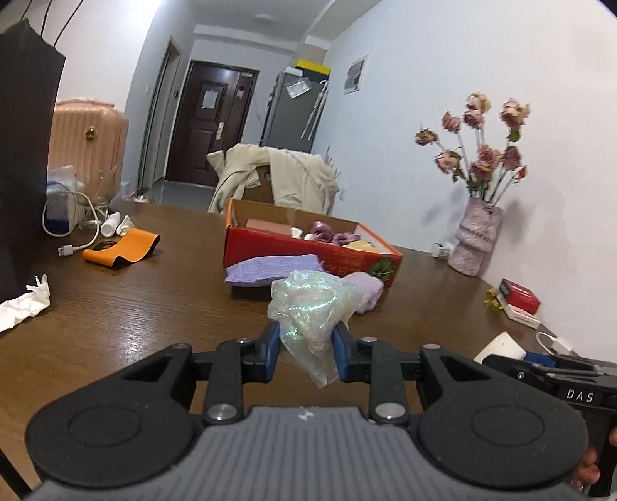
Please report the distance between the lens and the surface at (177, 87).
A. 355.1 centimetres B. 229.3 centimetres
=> A
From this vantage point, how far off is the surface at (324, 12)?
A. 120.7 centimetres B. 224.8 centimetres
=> B
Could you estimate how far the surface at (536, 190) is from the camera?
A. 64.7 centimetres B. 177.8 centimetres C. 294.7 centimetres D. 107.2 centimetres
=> A
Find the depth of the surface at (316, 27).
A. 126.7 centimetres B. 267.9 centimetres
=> B
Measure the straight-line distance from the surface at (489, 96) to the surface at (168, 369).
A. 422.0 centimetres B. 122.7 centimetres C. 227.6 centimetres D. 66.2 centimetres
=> B
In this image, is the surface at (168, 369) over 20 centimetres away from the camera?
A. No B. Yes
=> A
